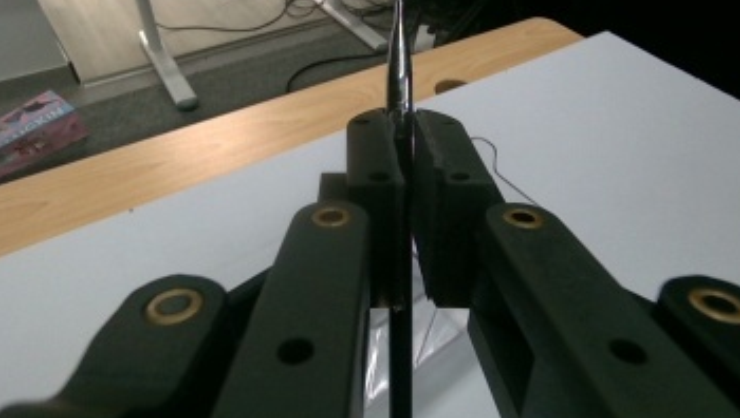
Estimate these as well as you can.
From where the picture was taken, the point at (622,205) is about 38 cm away.
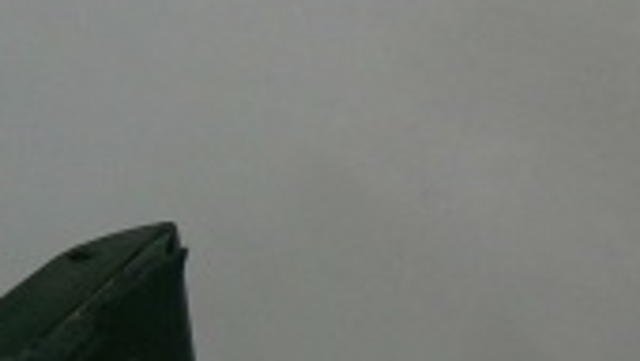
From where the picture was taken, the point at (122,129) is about 17 cm away.
